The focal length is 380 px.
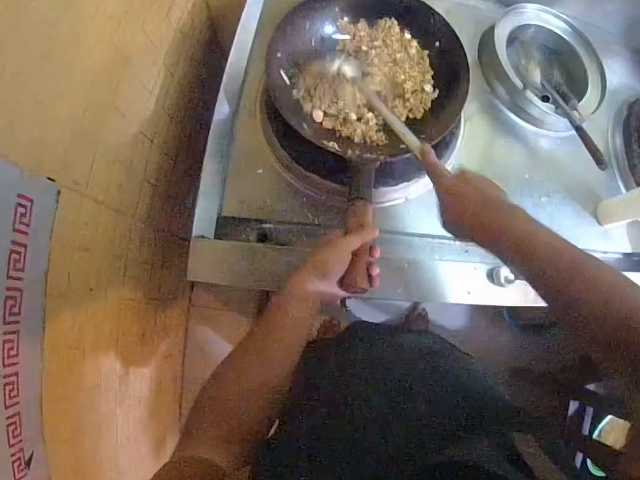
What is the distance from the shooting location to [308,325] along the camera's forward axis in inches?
18.94

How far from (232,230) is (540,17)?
0.793 meters

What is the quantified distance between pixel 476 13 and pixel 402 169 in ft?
1.530

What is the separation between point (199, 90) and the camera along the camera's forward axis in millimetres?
1107

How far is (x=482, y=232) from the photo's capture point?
0.367m

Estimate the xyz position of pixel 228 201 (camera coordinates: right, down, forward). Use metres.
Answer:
(-0.168, -0.069, 0.681)

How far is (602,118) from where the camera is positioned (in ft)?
2.316

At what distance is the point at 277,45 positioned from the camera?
0.613 metres

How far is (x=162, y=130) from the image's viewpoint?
2.968ft

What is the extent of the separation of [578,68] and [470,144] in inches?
16.60

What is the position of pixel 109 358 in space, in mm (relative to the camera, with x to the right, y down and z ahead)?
(-482, 269, 739)

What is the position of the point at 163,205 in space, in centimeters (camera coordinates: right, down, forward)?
(-43.3, -9.2, 98.3)

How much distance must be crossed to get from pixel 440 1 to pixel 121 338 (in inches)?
43.26

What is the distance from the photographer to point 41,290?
1.705 ft

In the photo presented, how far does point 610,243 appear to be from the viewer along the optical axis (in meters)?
0.678

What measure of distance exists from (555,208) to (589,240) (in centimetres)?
13.2

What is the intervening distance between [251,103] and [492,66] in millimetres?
523

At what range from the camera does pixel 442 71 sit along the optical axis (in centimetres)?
61.5
